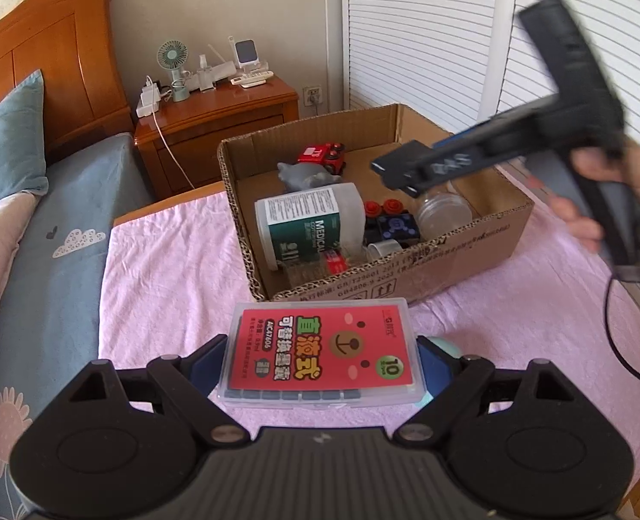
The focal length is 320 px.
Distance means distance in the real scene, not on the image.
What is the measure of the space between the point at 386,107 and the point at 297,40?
940mm

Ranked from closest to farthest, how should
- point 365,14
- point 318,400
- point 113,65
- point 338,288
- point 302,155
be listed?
point 318,400 → point 338,288 → point 302,155 → point 113,65 → point 365,14

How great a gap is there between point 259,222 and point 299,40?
1166 millimetres

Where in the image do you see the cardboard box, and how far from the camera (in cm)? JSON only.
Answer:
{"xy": [453, 258], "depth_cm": 24.0}

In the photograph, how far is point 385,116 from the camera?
0.41m

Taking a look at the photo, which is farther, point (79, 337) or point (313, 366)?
point (79, 337)

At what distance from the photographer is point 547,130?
117 mm

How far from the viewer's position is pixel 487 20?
47.7cm

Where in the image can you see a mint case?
(444, 349)

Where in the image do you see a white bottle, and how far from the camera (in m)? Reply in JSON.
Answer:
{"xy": [308, 229], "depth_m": 0.243}

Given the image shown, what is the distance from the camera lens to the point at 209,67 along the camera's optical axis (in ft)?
2.84

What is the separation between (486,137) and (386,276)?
0.12 meters

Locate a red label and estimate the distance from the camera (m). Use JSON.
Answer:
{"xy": [321, 349], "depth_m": 0.133}

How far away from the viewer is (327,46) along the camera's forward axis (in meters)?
1.10

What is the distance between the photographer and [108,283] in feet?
1.00

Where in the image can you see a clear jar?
(444, 208)

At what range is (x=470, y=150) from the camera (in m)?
0.15

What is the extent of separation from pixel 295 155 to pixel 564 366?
38.8cm

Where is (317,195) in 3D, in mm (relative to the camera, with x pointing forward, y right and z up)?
(250, -2, 51)

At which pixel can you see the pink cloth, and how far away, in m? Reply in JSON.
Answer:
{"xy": [166, 276], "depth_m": 0.309}

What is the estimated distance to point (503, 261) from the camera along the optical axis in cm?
29.9

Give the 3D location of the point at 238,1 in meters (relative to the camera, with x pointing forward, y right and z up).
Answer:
(0.844, -0.295, 0.929)
